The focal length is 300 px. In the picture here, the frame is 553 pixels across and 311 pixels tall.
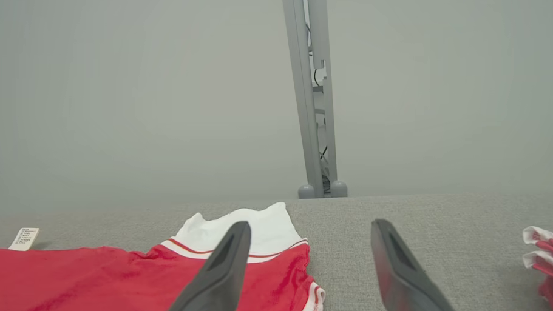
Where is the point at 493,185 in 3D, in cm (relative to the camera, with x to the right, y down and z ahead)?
(47.5, 6.1, 60.9)

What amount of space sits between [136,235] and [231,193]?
0.364 meters

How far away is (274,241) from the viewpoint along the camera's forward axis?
0.986 ft

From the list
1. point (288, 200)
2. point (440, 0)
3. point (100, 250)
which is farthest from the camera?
point (440, 0)

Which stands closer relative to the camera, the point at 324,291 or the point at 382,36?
the point at 324,291

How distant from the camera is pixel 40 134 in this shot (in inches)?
29.77

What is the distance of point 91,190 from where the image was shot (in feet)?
2.604

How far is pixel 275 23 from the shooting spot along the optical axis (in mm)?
595

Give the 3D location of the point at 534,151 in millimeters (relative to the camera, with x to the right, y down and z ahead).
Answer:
(530, -12, 568)

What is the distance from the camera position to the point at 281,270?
24.8 centimetres

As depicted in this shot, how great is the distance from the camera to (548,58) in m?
0.510

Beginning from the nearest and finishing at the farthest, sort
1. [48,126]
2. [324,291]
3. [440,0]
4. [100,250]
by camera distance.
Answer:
[324,291] → [100,250] → [440,0] → [48,126]

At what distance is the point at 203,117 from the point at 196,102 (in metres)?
0.032

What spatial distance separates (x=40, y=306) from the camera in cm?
26.7

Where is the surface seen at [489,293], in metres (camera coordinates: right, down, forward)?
(0.165, 0.106, 0.203)

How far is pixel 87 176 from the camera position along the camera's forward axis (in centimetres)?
78.0

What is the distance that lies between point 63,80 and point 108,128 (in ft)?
0.413

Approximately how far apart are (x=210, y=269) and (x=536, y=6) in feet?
2.217

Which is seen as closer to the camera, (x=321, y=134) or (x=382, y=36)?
(x=382, y=36)

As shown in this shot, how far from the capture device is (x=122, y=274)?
0.287m

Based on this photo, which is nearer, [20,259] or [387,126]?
[20,259]

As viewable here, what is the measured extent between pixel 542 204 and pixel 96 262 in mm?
490

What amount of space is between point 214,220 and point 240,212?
1.27 inches
